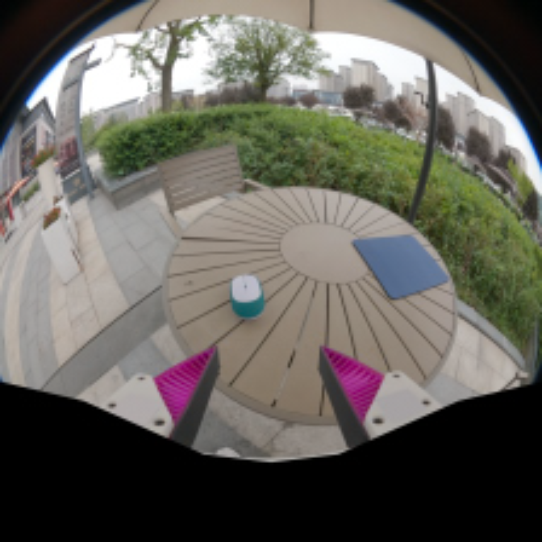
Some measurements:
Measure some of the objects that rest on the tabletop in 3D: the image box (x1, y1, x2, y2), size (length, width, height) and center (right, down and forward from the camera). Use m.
1. teal and white mouse: [230, 276, 264, 319], [0.091, 0.057, 0.033], [-0.042, 0.045, 0.382] m

